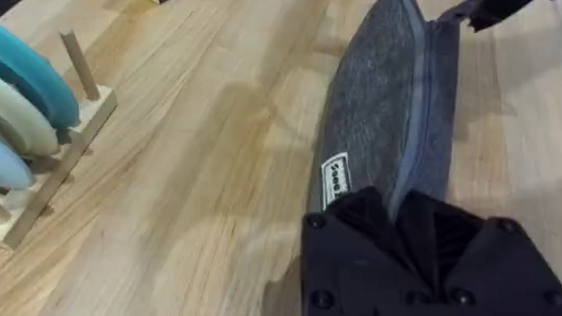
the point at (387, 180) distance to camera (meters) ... 0.20
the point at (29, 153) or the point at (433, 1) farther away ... point at (433, 1)
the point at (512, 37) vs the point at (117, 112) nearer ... point at (117, 112)
